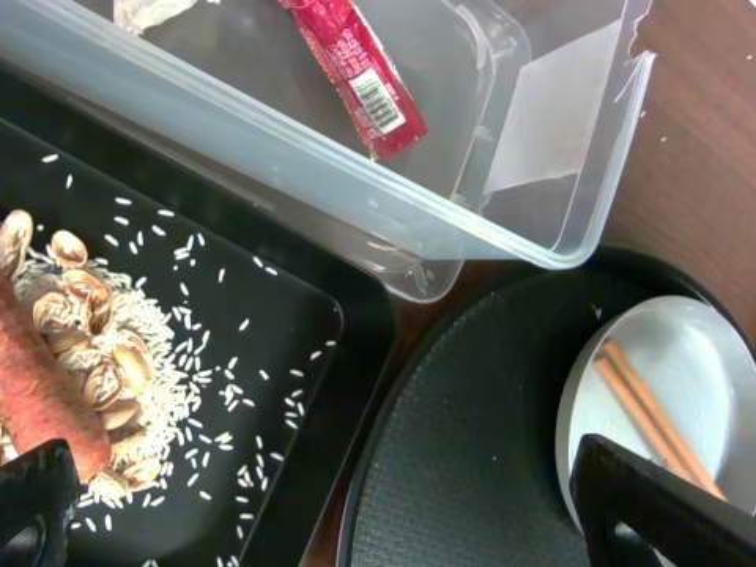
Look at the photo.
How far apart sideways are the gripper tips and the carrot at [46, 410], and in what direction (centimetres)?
left by 10.5 centimetres
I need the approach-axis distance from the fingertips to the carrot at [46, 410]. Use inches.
3.1 inches
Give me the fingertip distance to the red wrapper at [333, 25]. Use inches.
9.3 inches
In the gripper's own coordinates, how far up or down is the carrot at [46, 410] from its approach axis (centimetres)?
down by 5.3 centimetres
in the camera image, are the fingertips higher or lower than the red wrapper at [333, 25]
lower
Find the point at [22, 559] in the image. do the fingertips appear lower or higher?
higher
